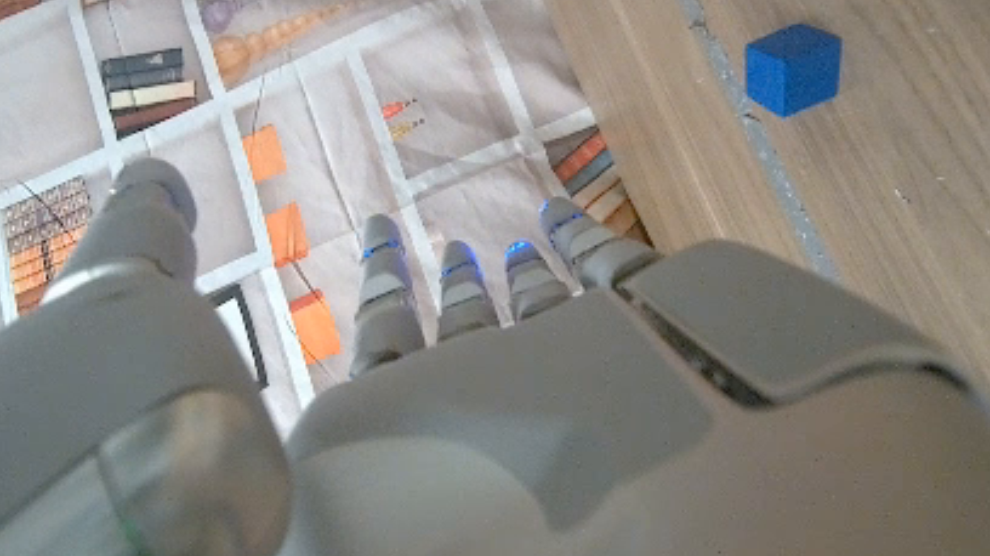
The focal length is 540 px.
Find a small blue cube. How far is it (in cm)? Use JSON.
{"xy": [794, 69], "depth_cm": 22.4}
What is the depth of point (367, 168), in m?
0.590
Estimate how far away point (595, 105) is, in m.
0.562
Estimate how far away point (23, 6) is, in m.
0.687
